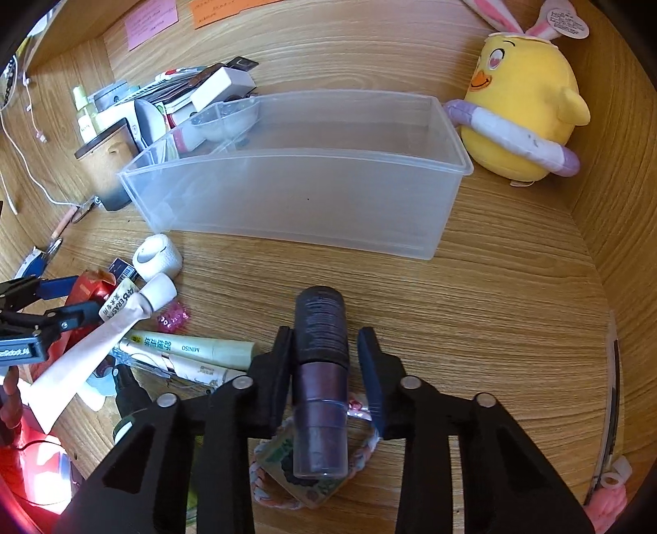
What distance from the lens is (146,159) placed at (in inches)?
6.94

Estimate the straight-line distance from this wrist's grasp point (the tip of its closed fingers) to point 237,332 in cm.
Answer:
5.5

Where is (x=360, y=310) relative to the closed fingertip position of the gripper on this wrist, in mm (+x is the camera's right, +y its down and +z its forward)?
(20, -15, 16)

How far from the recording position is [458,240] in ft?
0.56

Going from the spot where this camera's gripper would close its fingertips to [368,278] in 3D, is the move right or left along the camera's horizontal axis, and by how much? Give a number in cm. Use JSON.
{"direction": "right", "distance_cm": 2.7}

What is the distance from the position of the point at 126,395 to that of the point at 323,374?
10.5cm

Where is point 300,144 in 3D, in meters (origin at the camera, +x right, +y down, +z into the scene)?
(-0.027, -0.150, 0.270)

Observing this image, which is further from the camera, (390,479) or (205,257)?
(205,257)

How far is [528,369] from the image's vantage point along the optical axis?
0.343 ft

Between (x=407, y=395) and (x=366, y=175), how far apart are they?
0.332 ft

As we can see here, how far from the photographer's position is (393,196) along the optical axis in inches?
4.99

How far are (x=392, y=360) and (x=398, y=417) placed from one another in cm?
2.6

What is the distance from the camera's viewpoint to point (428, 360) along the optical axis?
121 mm

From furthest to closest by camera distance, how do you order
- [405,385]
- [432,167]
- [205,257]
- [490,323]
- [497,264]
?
[205,257], [497,264], [490,323], [432,167], [405,385]

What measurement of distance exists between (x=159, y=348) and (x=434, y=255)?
0.19 meters

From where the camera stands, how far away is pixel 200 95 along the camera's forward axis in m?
0.27

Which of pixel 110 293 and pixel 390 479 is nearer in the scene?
pixel 390 479

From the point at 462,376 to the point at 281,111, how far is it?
0.967ft

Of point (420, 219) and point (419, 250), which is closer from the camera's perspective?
point (420, 219)

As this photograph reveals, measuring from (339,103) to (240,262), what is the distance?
18.9 centimetres

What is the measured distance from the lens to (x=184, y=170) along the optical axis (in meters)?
0.14

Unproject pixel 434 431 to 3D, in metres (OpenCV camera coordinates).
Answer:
(0.030, 0.043, 0.054)

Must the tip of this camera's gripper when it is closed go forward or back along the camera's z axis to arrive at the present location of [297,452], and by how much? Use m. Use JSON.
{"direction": "back", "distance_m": 0.051}

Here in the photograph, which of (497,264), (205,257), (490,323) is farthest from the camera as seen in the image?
(205,257)

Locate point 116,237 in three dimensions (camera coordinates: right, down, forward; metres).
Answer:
(-0.250, -0.042, 0.229)

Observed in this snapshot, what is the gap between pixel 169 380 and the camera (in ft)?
0.41

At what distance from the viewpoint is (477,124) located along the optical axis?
158mm
